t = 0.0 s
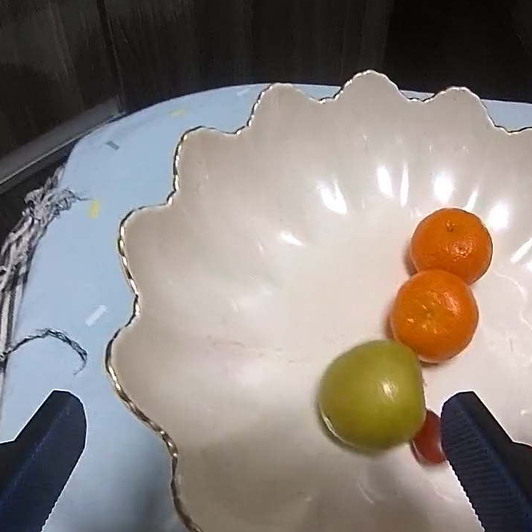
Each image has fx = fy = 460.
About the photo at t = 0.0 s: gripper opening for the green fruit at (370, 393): 1.7 inches
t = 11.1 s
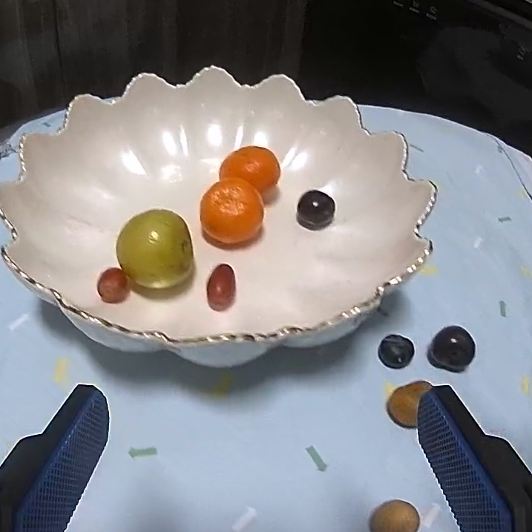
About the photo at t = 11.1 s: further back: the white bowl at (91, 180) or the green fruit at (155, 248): the white bowl
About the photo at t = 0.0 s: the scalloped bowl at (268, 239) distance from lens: 9.9 inches
